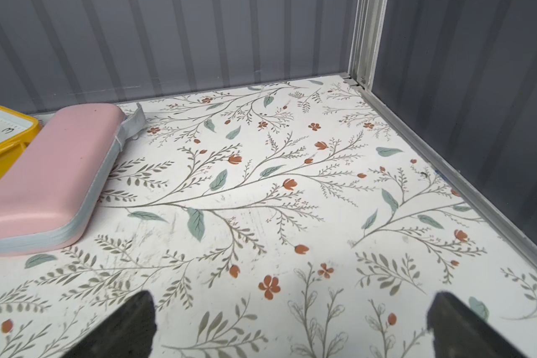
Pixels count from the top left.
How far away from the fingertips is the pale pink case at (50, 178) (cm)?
25.6
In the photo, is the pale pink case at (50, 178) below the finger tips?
no
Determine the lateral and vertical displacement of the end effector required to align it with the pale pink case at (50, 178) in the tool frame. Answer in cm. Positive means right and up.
(-21.1, -4.2)
